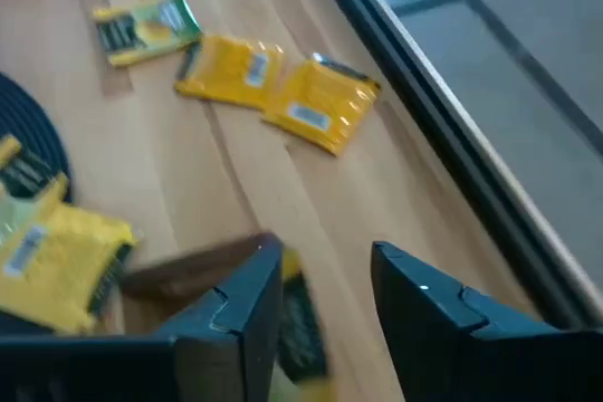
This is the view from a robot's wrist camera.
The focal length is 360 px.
(1) Would a leftward sideways sweep of the gripper, in the camera's view, be the direction that could clip the yellow sachet near x=230, y=67?
Solution: yes
(2) With the picture turned half a revolution, where would the yellow sachet near x=230, y=67 lie relative to the gripper, left or right?
Solution: right
